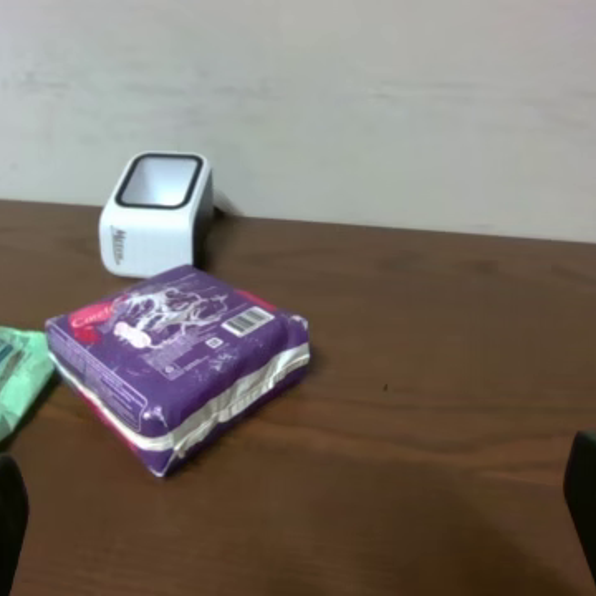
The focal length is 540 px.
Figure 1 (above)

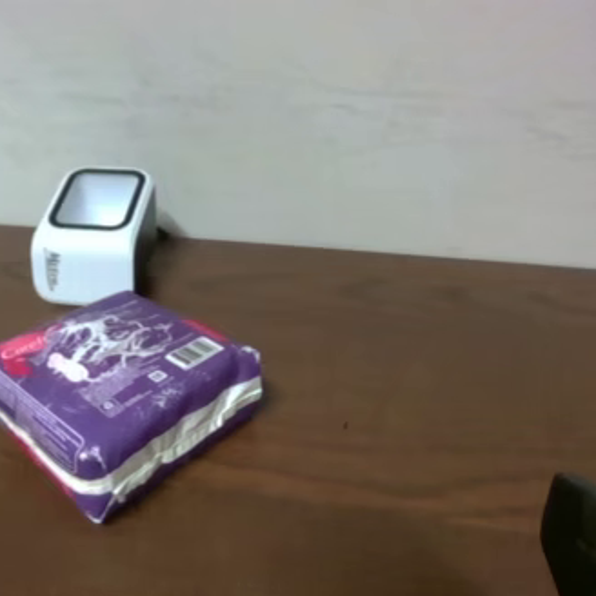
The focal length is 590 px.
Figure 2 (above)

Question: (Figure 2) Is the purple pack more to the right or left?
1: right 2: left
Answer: 2

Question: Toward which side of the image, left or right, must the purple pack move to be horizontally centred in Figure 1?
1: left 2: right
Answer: 2

